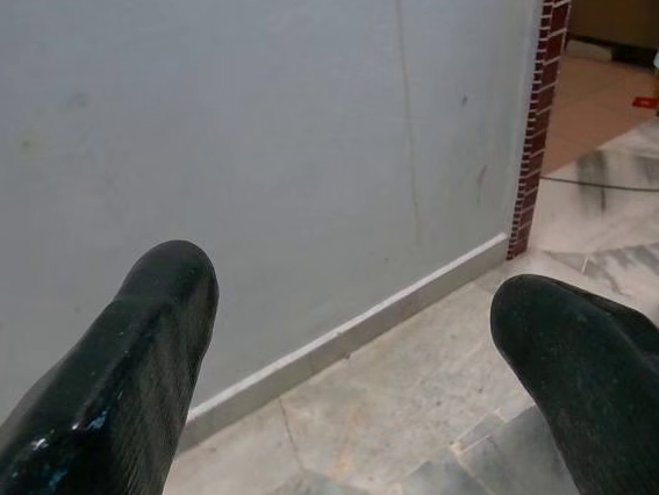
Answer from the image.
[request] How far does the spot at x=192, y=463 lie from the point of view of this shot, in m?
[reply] about 0.907 m
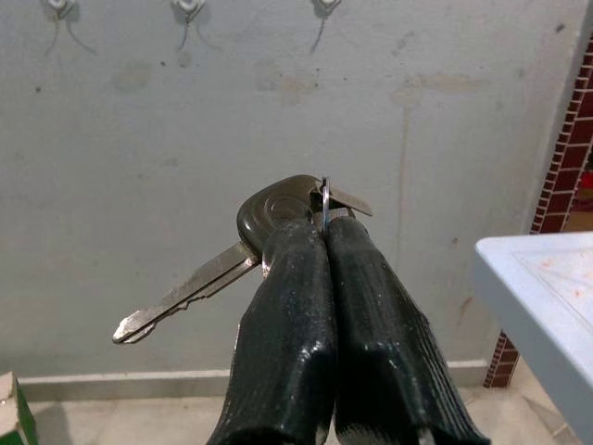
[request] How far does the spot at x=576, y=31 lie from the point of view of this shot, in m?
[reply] about 0.673 m
